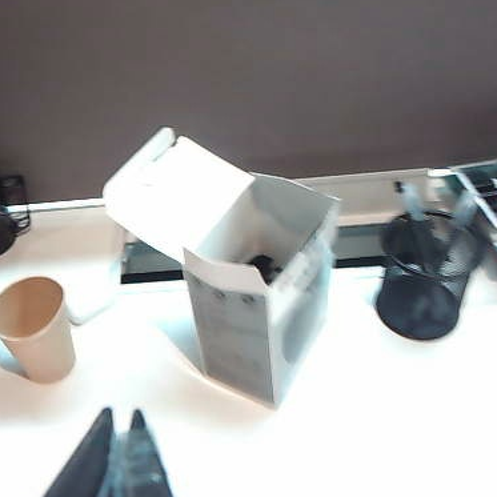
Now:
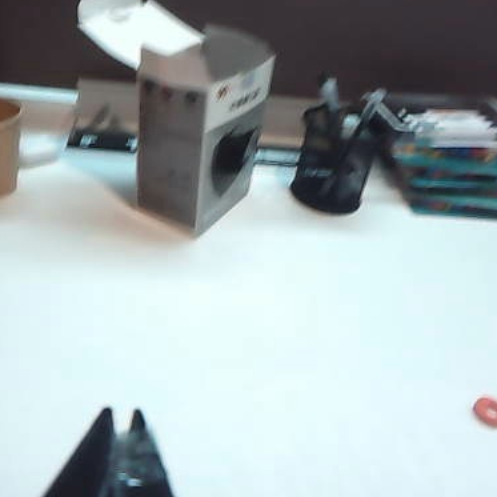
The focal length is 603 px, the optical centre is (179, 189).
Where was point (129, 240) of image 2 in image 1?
[205, 426]
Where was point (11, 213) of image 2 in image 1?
[75, 401]
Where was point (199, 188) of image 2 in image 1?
[272, 372]
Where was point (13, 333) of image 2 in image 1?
out of view
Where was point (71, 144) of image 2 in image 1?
[124, 277]
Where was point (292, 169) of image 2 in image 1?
[375, 273]
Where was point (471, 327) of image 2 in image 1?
out of view
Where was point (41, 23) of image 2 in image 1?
[69, 143]
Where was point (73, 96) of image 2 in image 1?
hidden
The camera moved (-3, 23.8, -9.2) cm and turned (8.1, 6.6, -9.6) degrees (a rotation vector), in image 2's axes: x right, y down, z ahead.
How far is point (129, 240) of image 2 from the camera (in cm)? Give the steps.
Same point in image 1: (205, 426)
Lens distortion: small
Without the rotation = (205, 426) rotated by (-8.1, -6.6, 9.6) degrees = (85, 527)
Disparity in y = 527 - 240 = 287 px
Pixels from centre = 527 - 189 = 338 px
Depth = (focal length · move down - pixels from centre · move ahead) / disparity = (603 · 23.8 - 338 · (-9.2)) / 287 = (14351.4 - (-3109.6)) / 287 = 17461 / 287 = 60.8 cm
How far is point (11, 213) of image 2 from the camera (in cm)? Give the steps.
Same point in image 1: (75, 401)
Lens distortion: small
Without the rotation = (75, 401) rotated by (-8.1, -6.6, 9.6) degrees = (-52, 482)
Disparity in y = 482 - 213 = 269 px
Pixels from centre = 482 - 189 = 293 px
Depth = (focal length · move down - pixels from centre · move ahead) / disparity = (603 · 23.8 - 293 · (-9.2)) / 269 = (14351.4 - (-2695.6)) / 269 = 17047 / 269 = 63.4 cm
